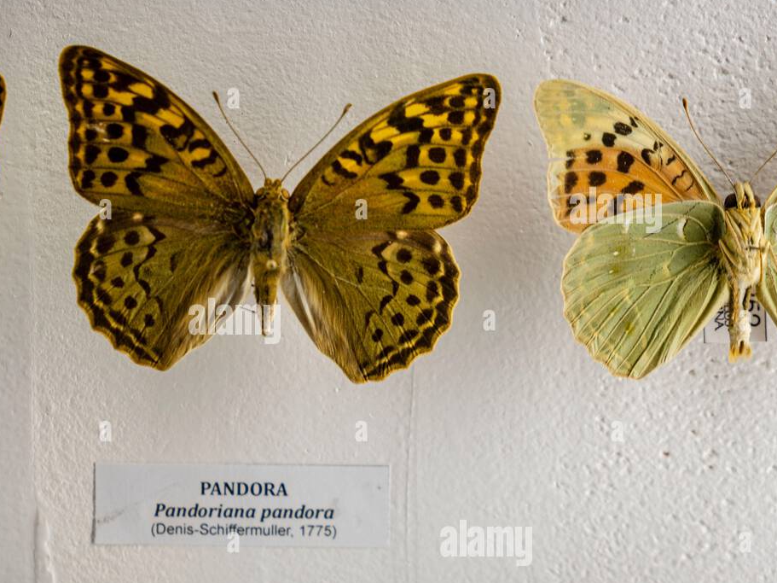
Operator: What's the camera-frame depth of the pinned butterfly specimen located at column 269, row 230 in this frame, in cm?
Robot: 22.8 centimeters
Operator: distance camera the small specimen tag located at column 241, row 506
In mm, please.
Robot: 247 millimeters
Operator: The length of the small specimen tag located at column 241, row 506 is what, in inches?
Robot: 2.0 inches
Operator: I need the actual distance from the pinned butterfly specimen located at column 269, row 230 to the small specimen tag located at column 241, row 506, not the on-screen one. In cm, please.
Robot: 4.9 centimeters
